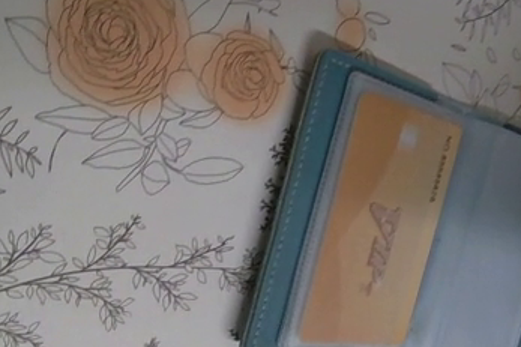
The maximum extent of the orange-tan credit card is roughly 8.6 centimetres.
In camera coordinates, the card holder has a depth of 21.5 centimetres.
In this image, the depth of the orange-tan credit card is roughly 20.1 centimetres.
